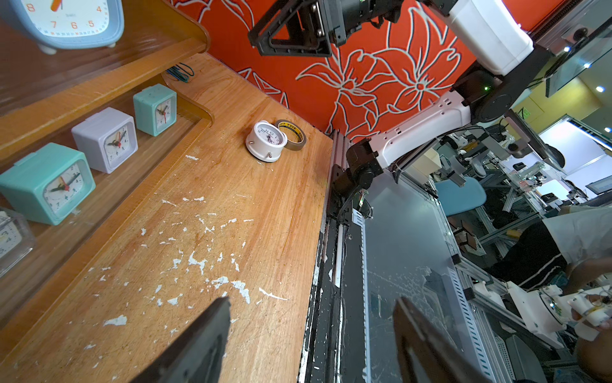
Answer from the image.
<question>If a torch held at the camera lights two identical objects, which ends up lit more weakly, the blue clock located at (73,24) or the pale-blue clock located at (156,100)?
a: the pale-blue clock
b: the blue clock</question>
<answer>a: the pale-blue clock</answer>
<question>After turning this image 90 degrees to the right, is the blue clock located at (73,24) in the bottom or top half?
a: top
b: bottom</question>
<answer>a: top</answer>
